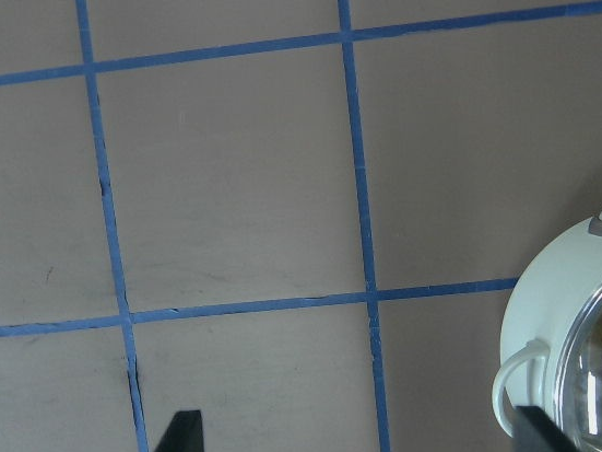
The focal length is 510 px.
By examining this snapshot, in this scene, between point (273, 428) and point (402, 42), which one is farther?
point (273, 428)

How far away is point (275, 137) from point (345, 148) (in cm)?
6.5

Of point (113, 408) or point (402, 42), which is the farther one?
point (113, 408)

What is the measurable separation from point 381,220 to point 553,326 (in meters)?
0.173

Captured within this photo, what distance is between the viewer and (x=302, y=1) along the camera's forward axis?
45.5cm

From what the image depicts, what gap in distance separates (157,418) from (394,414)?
9.18 inches

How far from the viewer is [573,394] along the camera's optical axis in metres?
0.336

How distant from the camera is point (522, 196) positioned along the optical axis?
1.489 ft

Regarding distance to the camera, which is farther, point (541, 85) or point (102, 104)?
point (102, 104)

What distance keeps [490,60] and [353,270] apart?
22.4 centimetres

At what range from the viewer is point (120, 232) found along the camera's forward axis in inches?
19.22

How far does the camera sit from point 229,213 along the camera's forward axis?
1.568 feet

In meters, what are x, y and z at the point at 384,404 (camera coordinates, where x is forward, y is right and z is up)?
(0.481, 0.080, -0.171)

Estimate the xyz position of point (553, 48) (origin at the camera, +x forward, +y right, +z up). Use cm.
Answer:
(44.1, 22.2, 15.6)

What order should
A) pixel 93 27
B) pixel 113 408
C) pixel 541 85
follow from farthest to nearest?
pixel 113 408, pixel 93 27, pixel 541 85

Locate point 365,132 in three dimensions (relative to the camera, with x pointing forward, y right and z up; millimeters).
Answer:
(461, 59, 85)

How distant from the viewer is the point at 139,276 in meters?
0.490

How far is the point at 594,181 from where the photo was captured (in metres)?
0.447

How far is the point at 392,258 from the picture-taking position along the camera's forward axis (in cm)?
46.8

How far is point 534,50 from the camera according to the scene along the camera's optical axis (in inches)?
17.41

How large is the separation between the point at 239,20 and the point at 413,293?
0.972 feet

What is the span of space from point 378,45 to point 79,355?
41.1 cm

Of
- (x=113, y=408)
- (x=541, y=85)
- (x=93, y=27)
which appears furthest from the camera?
(x=113, y=408)
